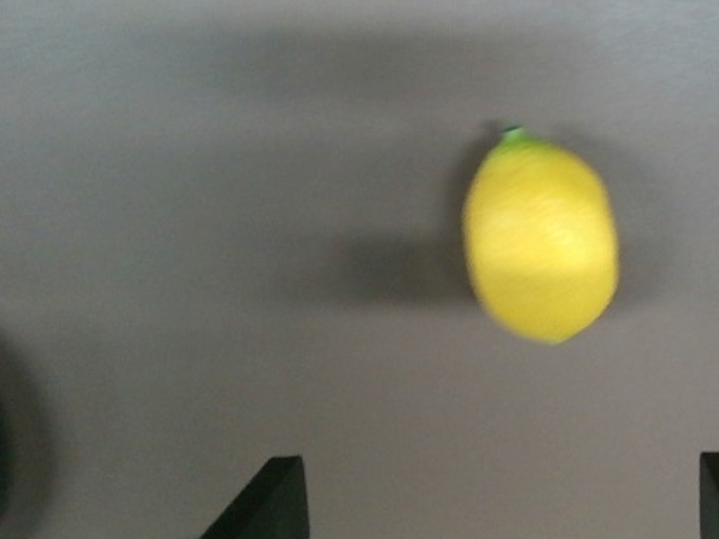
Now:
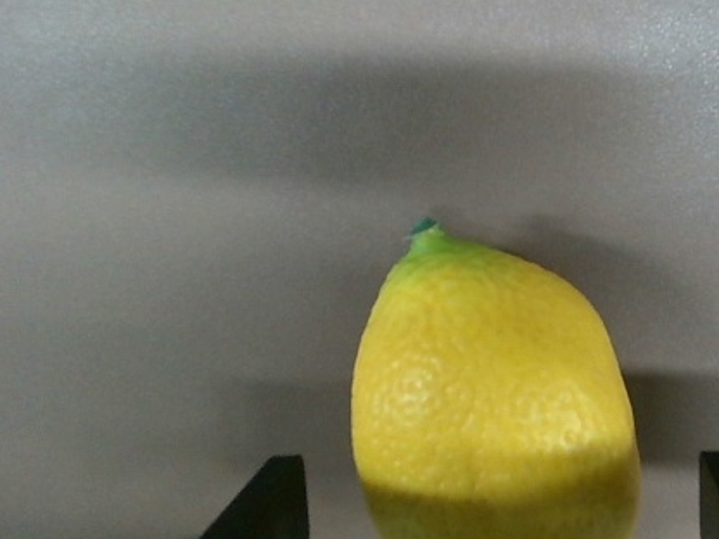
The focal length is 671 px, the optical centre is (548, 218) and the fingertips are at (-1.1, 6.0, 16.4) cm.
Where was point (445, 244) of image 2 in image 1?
[526, 138]
